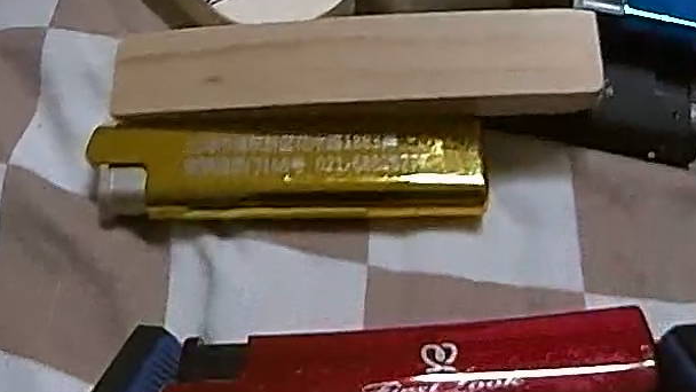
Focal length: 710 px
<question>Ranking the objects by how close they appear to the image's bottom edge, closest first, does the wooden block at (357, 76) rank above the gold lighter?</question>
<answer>no</answer>
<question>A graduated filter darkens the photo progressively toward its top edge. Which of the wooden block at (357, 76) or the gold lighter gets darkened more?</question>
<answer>the wooden block</answer>
